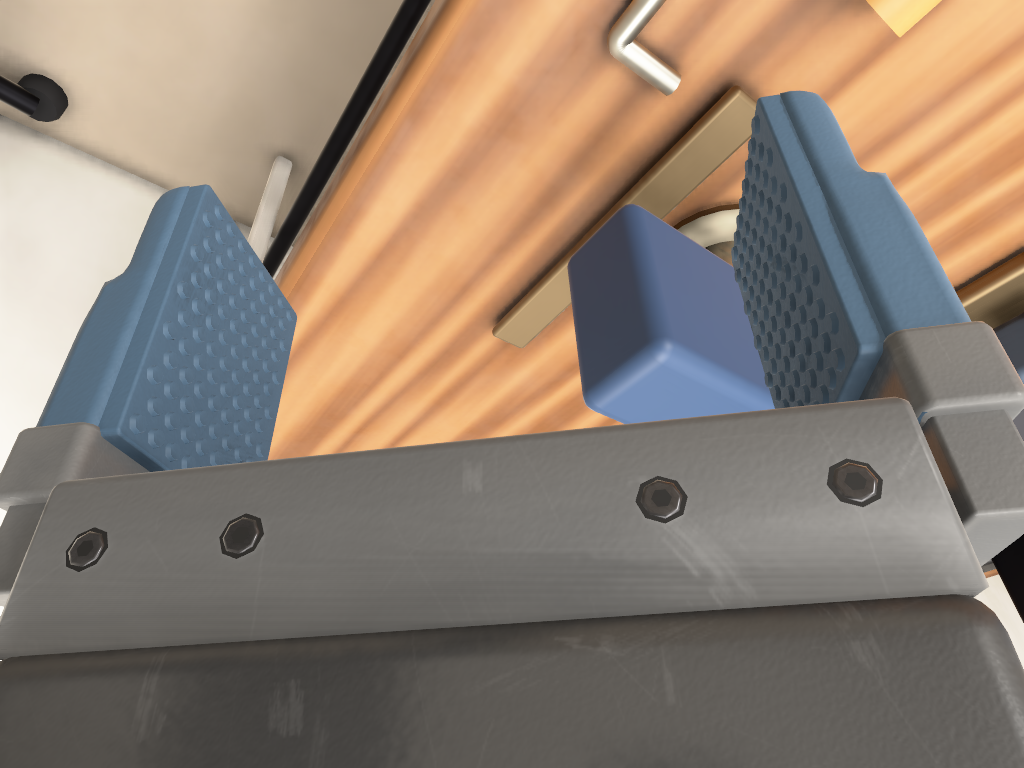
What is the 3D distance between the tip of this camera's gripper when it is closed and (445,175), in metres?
0.266

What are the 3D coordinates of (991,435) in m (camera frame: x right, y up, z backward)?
(0.050, -0.005, -0.069)

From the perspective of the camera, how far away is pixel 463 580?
0.062 metres

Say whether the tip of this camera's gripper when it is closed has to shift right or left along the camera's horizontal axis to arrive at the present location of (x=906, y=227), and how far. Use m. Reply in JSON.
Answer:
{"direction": "right", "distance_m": 0.056}

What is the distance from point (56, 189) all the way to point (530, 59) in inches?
43.86

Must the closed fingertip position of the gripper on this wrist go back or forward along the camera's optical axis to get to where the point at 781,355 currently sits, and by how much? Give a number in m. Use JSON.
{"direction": "back", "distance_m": 0.019}

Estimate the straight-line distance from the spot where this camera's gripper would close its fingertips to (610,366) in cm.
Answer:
14.6

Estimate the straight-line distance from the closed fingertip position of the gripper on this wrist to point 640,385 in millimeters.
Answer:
147

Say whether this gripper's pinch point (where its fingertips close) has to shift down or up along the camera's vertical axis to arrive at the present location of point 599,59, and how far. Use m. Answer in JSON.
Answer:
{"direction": "up", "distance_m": 0.130}

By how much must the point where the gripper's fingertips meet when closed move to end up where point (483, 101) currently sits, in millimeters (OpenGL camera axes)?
(-11, 116, -215)

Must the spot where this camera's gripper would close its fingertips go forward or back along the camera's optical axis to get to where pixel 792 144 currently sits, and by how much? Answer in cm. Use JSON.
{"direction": "back", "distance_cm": 2.9}

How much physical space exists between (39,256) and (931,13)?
3.873 ft

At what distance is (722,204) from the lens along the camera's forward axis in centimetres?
39.8

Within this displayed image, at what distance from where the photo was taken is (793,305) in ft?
0.324

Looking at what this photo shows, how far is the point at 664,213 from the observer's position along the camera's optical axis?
1.262ft

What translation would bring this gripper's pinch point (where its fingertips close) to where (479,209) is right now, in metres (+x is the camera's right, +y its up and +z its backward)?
(-0.015, 0.074, -0.268)

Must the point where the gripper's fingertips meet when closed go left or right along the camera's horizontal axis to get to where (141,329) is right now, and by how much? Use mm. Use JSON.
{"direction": "left", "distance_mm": 52}

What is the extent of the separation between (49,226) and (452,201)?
993 millimetres

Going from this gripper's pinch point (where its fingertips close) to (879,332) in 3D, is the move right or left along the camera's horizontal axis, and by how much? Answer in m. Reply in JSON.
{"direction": "right", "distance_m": 0.048}

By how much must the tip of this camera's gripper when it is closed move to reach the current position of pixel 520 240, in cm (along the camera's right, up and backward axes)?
(1.0, 6.0, -28.8)
